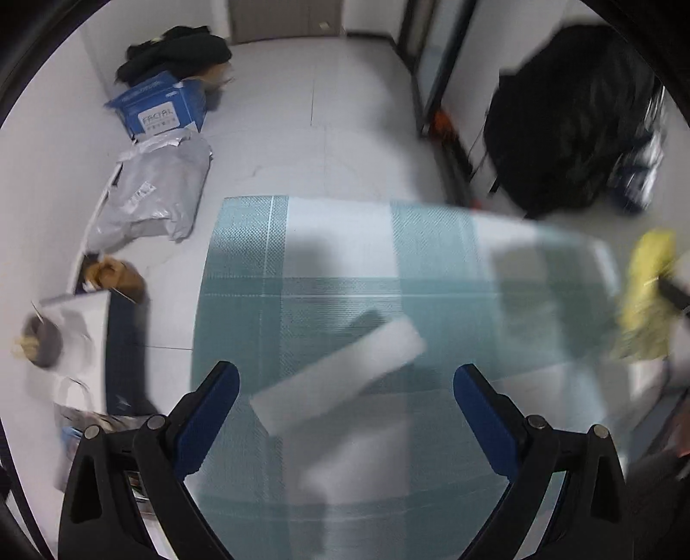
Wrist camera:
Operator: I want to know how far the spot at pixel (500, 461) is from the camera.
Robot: 6.2 centimetres
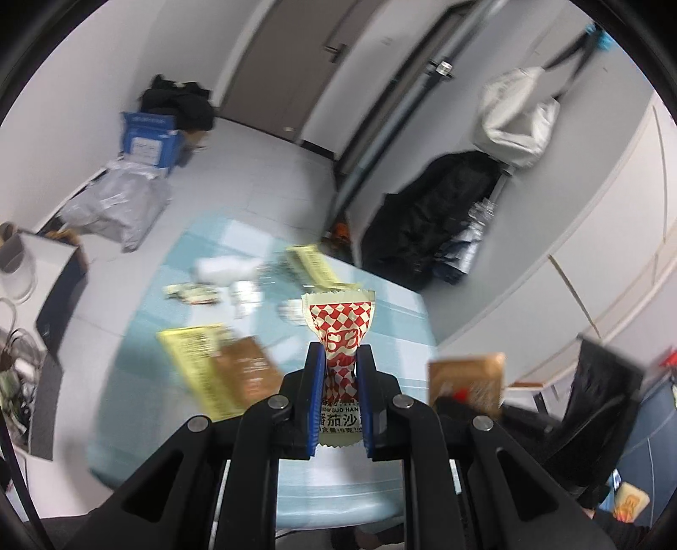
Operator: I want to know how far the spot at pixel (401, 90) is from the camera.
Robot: 141.7 centimetres
